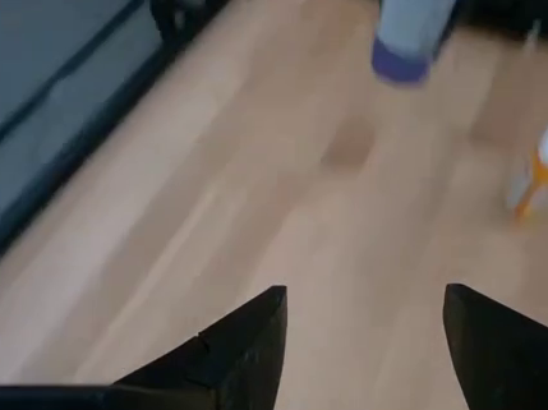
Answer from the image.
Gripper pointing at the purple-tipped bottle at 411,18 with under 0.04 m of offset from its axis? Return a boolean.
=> False
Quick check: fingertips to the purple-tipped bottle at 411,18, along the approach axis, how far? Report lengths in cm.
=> Approx. 14.3 cm.
